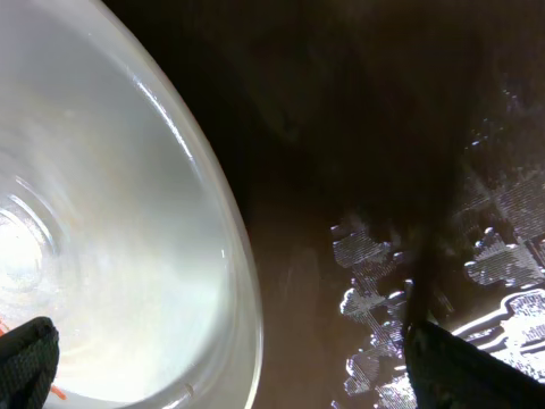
Distance from the end of the fingers to the white plate located at x=98, y=205, please.
=> 5.7 centimeters from the fingertips.
